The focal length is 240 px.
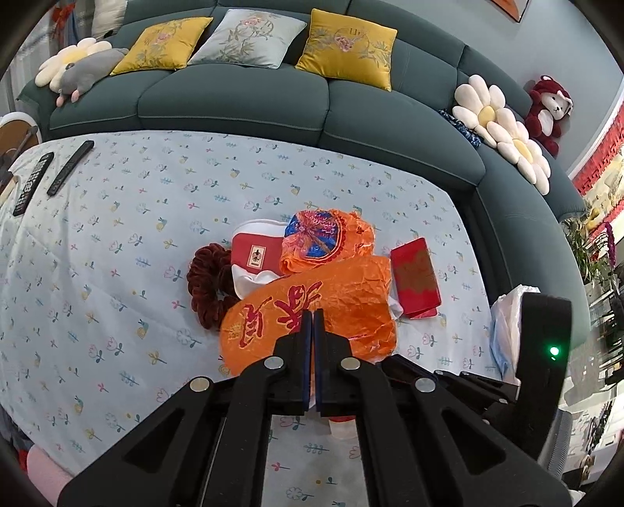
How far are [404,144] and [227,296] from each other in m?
0.766

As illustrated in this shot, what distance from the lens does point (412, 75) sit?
2.991 feet

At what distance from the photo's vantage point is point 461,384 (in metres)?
0.141

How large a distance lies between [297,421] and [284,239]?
0.176 meters

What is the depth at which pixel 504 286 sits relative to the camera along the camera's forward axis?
60.2 centimetres

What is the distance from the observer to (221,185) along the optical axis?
0.319 metres

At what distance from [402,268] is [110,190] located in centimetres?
44.6

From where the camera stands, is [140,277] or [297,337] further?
[140,277]

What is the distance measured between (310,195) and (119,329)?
0.306m

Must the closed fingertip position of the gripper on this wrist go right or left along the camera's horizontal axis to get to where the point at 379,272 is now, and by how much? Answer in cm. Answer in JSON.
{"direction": "right", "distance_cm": 4.0}

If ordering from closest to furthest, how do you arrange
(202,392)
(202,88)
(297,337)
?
(202,392)
(297,337)
(202,88)

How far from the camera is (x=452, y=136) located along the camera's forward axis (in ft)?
2.580

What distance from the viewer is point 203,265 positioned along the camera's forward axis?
0.225m

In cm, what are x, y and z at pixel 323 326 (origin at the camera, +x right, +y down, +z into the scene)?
(0.5, 3.3, 10.6)

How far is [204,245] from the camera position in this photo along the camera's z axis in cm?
26.2

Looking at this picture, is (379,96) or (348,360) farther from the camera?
(379,96)

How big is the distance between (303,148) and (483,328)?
0.429 m

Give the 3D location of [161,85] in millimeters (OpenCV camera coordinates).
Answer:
(-564, -626, 595)

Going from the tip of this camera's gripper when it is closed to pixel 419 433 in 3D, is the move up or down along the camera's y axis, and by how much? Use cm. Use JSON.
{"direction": "down", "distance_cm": 1.9}

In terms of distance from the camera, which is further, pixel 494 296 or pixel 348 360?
pixel 494 296

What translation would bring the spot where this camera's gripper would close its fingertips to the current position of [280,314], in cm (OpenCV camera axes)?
(-1.9, 0.2, 0.9)

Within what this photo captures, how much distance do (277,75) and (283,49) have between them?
0.207m

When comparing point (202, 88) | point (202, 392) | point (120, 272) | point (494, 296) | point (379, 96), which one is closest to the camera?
point (202, 392)

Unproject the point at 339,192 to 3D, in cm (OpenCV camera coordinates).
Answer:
(4.1, -9.4, 36.2)

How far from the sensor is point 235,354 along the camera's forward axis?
0.137 meters

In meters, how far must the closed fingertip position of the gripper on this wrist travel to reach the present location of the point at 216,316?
0.121

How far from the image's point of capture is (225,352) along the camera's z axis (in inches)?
5.56
